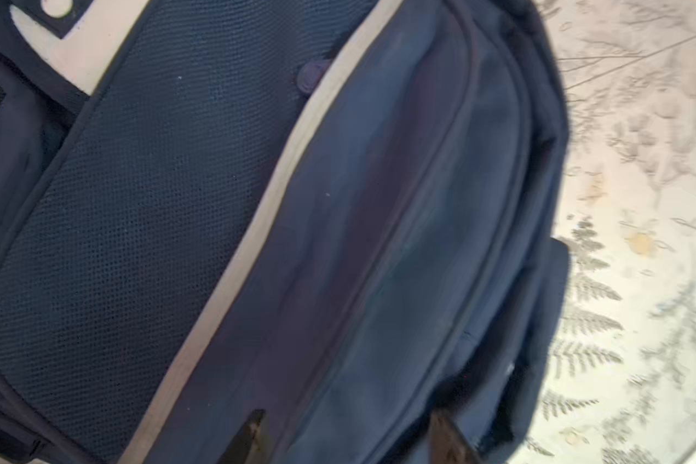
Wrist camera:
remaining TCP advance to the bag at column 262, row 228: 8.1 centimeters.
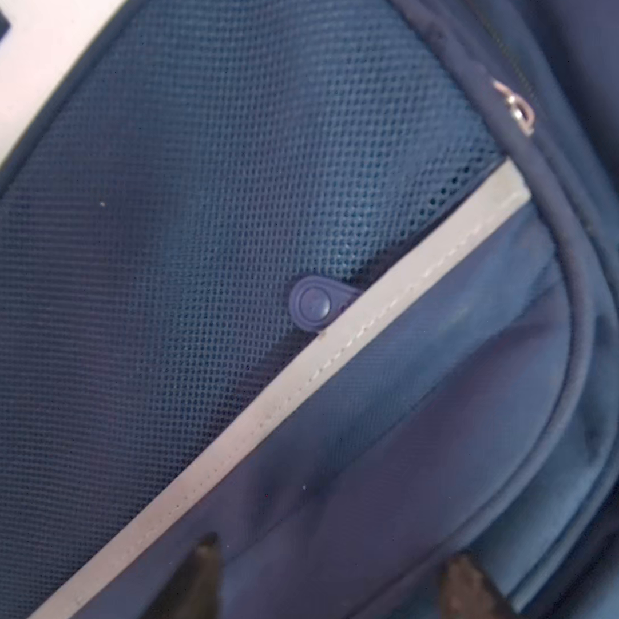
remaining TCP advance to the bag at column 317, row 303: 2.9 centimeters.
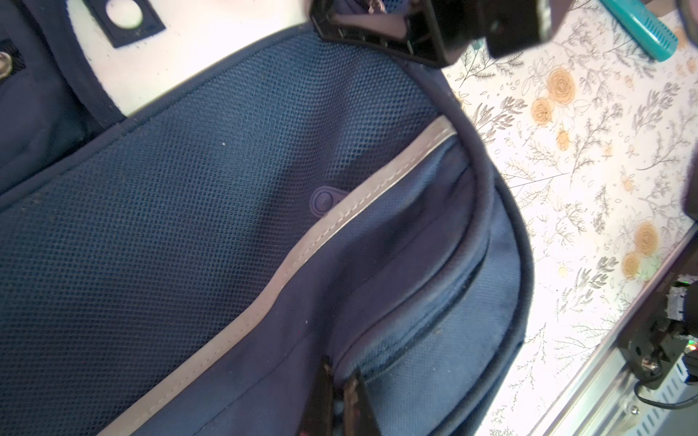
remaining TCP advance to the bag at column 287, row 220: 5.1 centimeters.
